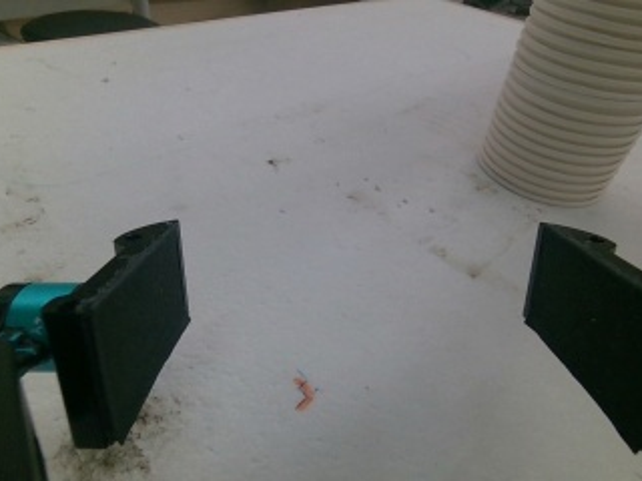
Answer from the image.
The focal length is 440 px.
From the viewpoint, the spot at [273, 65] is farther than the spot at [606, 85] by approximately 16 cm.
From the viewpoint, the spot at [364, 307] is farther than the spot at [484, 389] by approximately 2 cm.
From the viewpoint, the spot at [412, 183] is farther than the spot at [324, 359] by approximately 9 cm.
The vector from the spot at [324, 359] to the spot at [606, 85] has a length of 17 cm.
